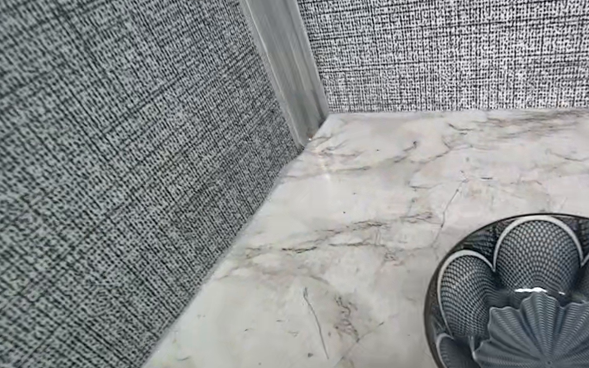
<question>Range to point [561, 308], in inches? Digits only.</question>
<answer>7.1</answer>
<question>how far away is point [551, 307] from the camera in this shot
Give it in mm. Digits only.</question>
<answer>183</answer>
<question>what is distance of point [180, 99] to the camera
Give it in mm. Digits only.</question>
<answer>392</answer>
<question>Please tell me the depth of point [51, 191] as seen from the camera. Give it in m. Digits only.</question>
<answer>0.316</answer>
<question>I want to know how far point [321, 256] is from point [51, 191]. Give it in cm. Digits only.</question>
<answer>18.4</answer>
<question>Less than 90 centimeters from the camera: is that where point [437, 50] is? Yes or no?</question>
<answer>Yes.</answer>
